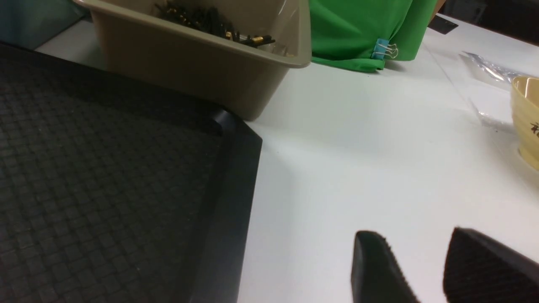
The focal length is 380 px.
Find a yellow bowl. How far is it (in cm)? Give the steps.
Position in the image: (524, 89)
Edges: (524, 76), (524, 160)
Apparent span = 160 - 76 = 84 px
Physical span: about 12.7 cm
Distance = focal length * physical span / apparent span = 380 * 12.7 / 84 = 57.5 cm
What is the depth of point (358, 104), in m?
0.56
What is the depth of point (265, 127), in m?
0.44
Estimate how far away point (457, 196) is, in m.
0.43
